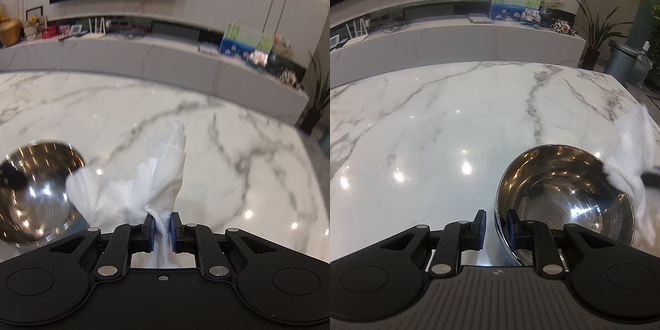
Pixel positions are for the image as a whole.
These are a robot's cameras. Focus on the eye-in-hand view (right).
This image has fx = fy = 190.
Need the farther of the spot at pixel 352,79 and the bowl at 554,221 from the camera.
The spot at pixel 352,79 is farther.

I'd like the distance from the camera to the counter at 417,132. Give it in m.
Depth: 0.260 m.

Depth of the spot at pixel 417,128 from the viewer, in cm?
Its depth is about 26.4 cm.

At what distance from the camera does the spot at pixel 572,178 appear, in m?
The spot at pixel 572,178 sits about 0.188 m away.

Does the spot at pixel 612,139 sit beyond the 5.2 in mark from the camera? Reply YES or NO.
YES.

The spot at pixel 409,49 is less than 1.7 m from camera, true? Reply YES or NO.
YES.

